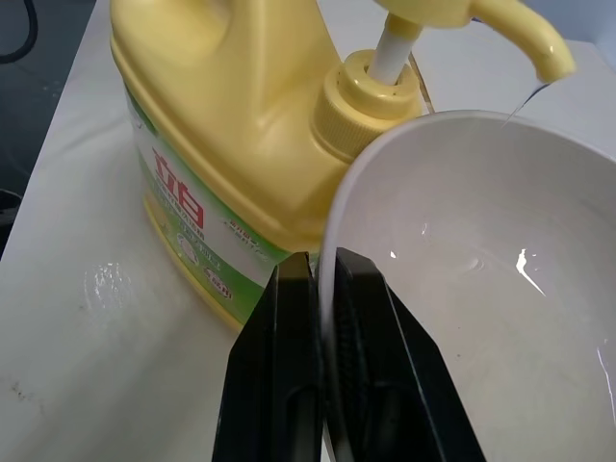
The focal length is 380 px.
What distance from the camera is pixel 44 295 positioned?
0.673 feet

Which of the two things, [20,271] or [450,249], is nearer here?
[450,249]

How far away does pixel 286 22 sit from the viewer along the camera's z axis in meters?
0.119

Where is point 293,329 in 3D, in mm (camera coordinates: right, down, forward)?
(-2, 17, 64)

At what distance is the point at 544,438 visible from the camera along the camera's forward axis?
0.398 ft

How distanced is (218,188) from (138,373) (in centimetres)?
12.6

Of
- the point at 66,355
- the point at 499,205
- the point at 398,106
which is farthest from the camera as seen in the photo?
the point at 66,355

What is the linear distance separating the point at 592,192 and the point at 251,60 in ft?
0.405

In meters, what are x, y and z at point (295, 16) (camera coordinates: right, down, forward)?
(-0.002, -0.069, 0.121)

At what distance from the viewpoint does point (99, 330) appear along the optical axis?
0.201 m

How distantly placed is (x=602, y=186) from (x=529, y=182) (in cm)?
2.2

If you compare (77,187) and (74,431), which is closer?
(74,431)

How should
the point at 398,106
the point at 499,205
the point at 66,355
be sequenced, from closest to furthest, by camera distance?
the point at 398,106, the point at 499,205, the point at 66,355

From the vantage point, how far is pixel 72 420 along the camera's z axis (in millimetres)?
177

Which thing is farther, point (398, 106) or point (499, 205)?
point (499, 205)

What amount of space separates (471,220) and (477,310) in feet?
0.108

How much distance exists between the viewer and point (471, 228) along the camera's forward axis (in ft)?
0.467

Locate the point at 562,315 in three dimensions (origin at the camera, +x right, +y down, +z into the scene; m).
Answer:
(0.096, 0.031, 0.139)

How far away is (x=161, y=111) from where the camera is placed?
0.436 ft

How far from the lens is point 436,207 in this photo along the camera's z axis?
136 mm

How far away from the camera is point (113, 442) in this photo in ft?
0.575

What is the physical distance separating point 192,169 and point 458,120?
0.088 m

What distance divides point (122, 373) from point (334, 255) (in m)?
0.163
